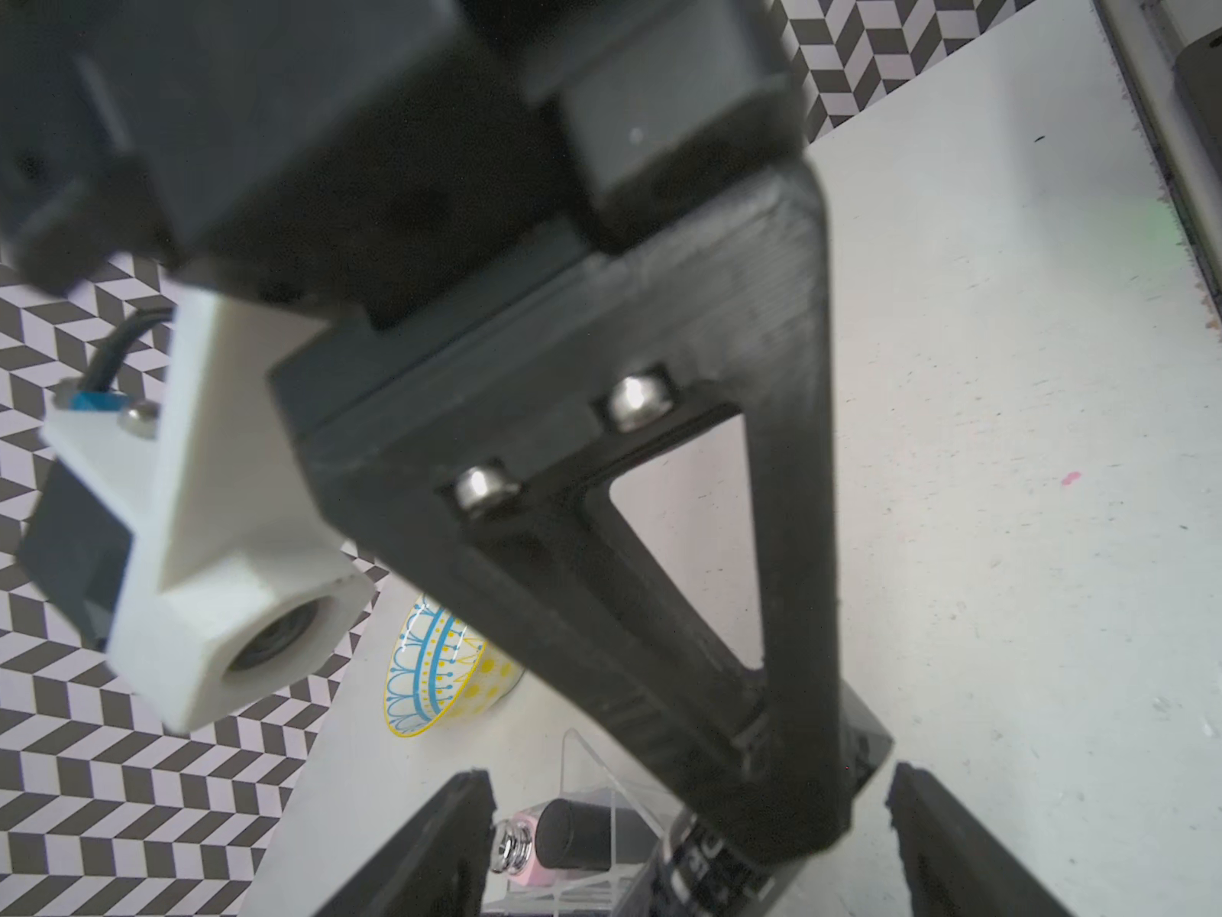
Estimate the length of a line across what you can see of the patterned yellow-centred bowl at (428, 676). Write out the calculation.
True size ≈ 7.6 cm
Opposite edges: (393, 652), (479, 713)
Size in pixels = sqrt((479 - 393)^2 + (713 - 652)^2) = 105 px
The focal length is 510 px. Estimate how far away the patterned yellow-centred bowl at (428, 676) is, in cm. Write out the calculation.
Depth = focal length * true size / size in pixels = 510 * 7.6 / 105 = 36.9 cm
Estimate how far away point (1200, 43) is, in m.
0.233
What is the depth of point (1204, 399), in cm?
18.1
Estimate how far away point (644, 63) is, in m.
0.043
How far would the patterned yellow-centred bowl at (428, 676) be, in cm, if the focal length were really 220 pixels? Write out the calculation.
Depth = focal length * true size / size in pixels = 220 * 7.6 / 105 = 15.9 cm
